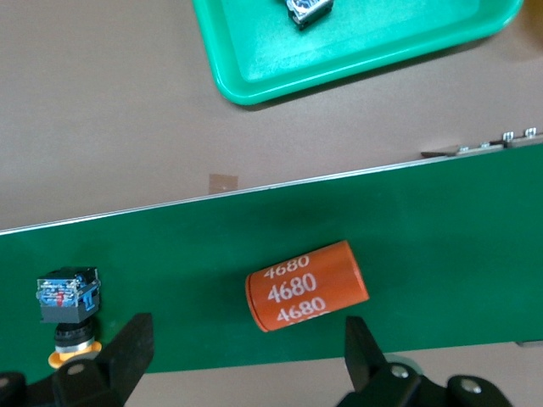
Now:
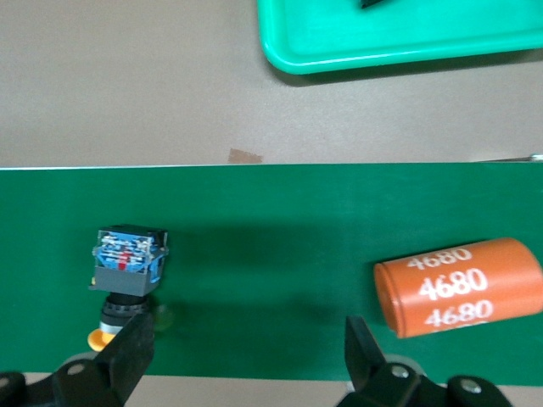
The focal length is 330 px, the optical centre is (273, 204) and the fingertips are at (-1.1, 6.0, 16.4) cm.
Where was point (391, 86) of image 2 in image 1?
[339, 95]
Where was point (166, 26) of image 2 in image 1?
[136, 78]
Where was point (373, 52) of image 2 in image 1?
[314, 73]
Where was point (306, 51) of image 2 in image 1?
[258, 78]
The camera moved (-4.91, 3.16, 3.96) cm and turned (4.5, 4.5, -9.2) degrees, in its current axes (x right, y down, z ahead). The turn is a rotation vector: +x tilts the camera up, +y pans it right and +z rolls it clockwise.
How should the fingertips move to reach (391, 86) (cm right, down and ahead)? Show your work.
Same point in image 1: (339, 95)
Lens distortion: small
Corrected for the turn = (339, 95) rotated by (-4.5, -4.5, 9.2) degrees = (325, 134)
Disparity in x = 325 − 391 = -66 px
Pixels from centre = 325 − 273 = 52 px
Depth = (focal length × move right − pixels from centre × move ahead) / disparity = (330 × (-4.91) − 52 × 3.96) / (-66) = (-1620.3 − 205.92) / (-66) = -1826.22 / (-66) = 27.7 cm
Right of the camera ≈ 10.0 cm
Down from the camera ≈ -10.1 cm
Offset = (right, down, depth) − fingertips = (10.0, -10.1, 27.7) − (-1.1, 6.0, 16.4) = (11.1, -16.1, 11.3) cm
Is that point where the fingertips would close? no
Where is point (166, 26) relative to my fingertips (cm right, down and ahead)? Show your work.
Same point in image 1: (136, 78)
Lens distortion: small
Corrected for the turn = (136, 78) rotated by (-4.5, -4.5, 9.2) degrees = (130, 81)
Disparity in y = 81 − 26 = 55 px
Pixels from centre = 81 − 204 = -123 px
Depth = (focal length × move down − pixels from centre × move ahead) / disparity = (330 × 3.16 − (-123) × 3.96) / 55 = (1042.8 − (-487.08)) / 55 = 1529.88 / 55 = 27.8 cm
Right of the camera ≈ -9.1 cm
Down from the camera ≈ -15.2 cm
Offset = (right, down, depth) − fingertips = (-9.1, -15.2, 27.8) − (-1.1, 6.0, 16.4) = (-8.0, -21.2, 11.4) cm
Is that point where the fingertips would close? no
